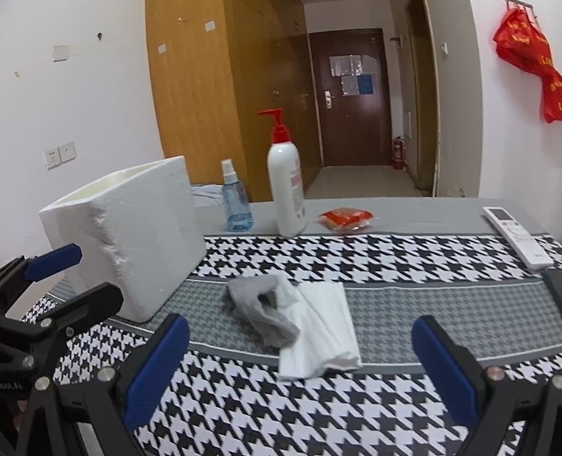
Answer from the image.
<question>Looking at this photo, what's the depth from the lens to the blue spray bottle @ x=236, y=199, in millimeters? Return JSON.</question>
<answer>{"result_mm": 463}</answer>
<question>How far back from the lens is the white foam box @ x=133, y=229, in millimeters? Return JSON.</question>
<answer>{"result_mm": 270}</answer>
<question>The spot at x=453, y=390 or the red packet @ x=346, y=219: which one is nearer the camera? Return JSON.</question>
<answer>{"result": "spot at x=453, y=390"}</answer>
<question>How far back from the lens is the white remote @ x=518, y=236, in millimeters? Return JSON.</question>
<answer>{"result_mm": 279}</answer>
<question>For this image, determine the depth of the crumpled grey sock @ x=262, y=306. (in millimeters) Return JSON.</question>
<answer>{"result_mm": 224}</answer>
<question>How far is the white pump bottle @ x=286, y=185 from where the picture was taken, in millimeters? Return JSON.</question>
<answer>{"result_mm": 392}</answer>
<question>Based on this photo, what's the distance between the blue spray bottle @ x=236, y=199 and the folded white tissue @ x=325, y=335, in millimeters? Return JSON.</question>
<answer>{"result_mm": 308}</answer>
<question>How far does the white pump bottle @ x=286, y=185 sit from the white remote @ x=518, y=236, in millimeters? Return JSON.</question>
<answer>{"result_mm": 364}</answer>
